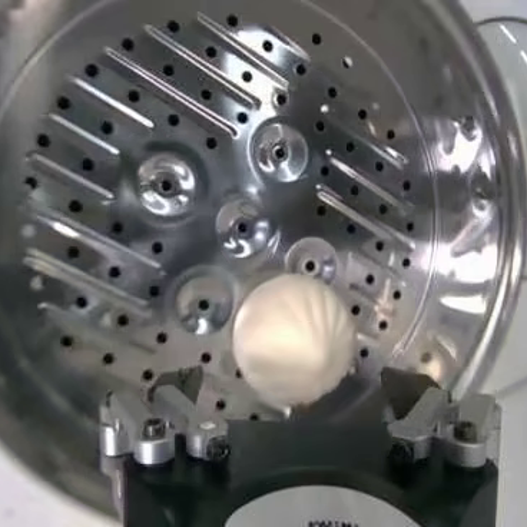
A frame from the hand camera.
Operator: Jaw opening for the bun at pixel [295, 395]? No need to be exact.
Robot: 0.07 metres
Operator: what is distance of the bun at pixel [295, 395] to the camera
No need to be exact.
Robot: 0.26 metres
